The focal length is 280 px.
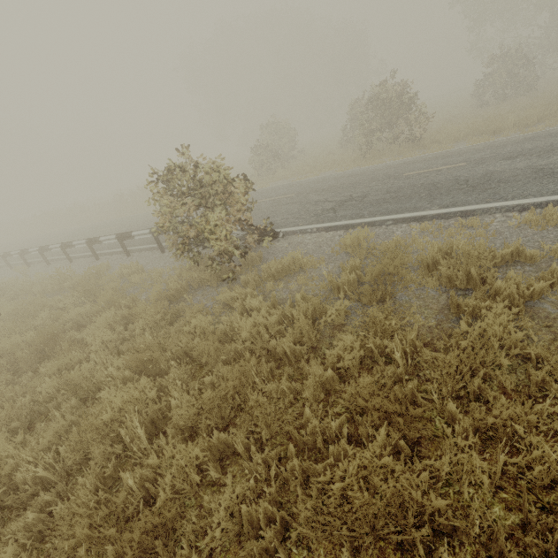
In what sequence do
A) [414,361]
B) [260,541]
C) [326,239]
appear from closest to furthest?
[260,541] < [414,361] < [326,239]

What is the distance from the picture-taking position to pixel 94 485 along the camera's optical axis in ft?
9.66

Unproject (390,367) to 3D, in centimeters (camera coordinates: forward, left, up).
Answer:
(326, -129, -102)

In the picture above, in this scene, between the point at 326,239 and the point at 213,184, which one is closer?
the point at 213,184

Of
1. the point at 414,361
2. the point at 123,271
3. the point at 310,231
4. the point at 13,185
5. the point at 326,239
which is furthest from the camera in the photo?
the point at 13,185

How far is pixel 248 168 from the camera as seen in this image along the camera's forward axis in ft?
92.4

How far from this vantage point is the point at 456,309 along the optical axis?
12.2ft

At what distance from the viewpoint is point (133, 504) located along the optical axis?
2.77 meters

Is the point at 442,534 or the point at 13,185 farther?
the point at 13,185

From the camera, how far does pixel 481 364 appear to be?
3.16 m

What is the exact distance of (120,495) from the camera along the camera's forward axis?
2.60 meters

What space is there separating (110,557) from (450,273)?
15.9 ft

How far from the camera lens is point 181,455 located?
2650 mm

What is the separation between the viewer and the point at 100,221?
23815 mm

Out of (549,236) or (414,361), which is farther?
(549,236)

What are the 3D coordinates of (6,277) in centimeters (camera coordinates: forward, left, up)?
(1383, 1323, 9)

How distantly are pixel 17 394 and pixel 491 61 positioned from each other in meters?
27.6

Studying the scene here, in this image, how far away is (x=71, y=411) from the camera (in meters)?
4.17

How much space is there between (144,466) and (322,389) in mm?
2070

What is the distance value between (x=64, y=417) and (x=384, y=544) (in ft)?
14.5
